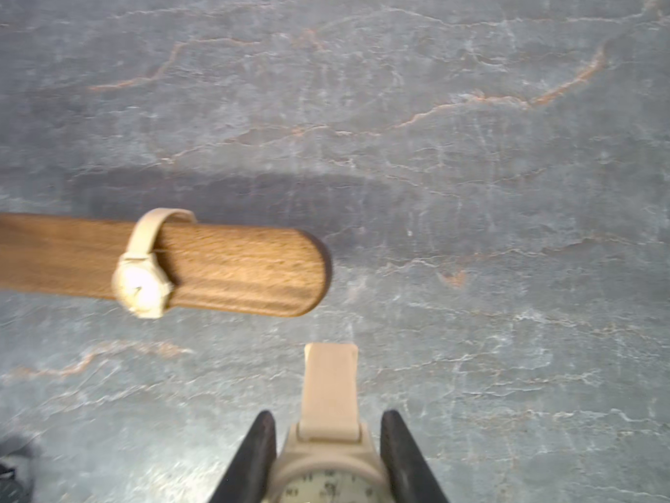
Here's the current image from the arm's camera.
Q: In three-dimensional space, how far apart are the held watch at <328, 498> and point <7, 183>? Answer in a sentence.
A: Taking depth into account, the held watch at <328, 498> and point <7, 183> are 437 mm apart.
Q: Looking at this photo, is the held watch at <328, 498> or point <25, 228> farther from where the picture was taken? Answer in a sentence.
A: Between the held watch at <328, 498> and point <25, 228>, the one lying at greater depth is point <25, 228>.
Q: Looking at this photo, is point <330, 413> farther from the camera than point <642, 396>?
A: No
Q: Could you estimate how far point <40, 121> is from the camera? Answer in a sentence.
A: The depth of point <40, 121> is 334 mm.
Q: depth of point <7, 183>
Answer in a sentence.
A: The range from the camera to point <7, 183> is 323 mm.
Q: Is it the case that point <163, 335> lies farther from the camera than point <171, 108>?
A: No
